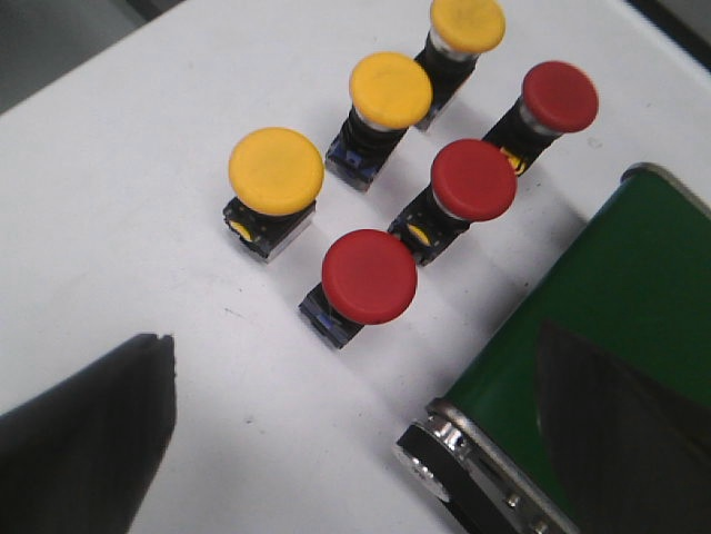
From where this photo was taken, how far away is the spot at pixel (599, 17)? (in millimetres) 380 millimetres, roughly.
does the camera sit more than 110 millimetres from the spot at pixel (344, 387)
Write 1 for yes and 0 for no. 1
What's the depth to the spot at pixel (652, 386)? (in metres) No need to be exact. Around 0.08 metres.
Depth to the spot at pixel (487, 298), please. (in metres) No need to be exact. About 0.30 metres.
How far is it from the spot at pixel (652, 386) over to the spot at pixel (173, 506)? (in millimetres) Around 222 millimetres.
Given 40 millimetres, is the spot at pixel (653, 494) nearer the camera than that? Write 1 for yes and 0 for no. 0
